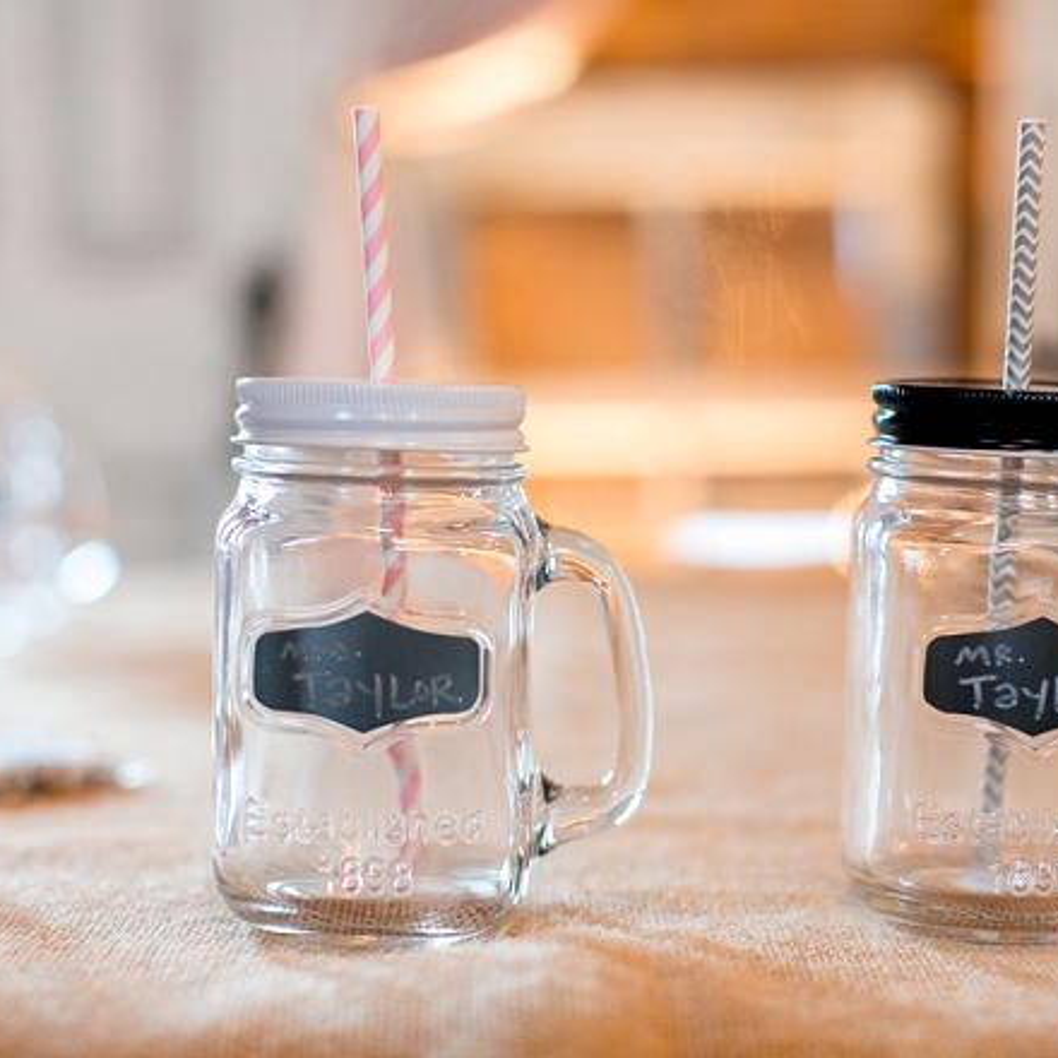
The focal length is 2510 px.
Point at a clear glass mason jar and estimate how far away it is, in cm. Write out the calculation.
Location: (393, 664)
Opposite edges: (383, 385), (402, 938)
Span in the image = sqrt((402 - 383)^2 + (938 - 385)^2) = 553 px
Real span: about 13.9 cm
Depth = focal length * real span / span in the image = 2510 * 13.9 / 553 = 63.1 cm
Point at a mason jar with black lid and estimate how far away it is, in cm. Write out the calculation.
Location: (1025, 664)
Opposite edges: (1020, 390), (1030, 938)
Span in the image = sqrt((1030 - 1020)^2 + (938 - 390)^2) = 548 px
Real span: about 13.9 cm
Depth = focal length * real span / span in the image = 2510 * 13.9 / 548 = 63.7 cm
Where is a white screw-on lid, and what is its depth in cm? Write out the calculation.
Location: (381, 414)
Opposite edges: (236, 409), (520, 419)
Span in the image = sqrt((520 - 236)^2 + (419 - 409)^2) = 284 px
Real span: about 7.0 cm
Depth = focal length * real span / span in the image = 2510 * 7.0 / 284 = 61.9 cm
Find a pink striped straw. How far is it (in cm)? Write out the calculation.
Location: (381, 373)
Opposite edges: (366, 107), (402, 850)
Span in the image = sqrt((402 - 366)^2 + (850 - 107)^2) = 744 px
Real span: about 19.4 cm
Depth = focal length * real span / span in the image = 2510 * 19.4 / 744 = 65.4 cm
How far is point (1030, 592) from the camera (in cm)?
63.7
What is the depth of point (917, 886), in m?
0.64
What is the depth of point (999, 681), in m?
0.63
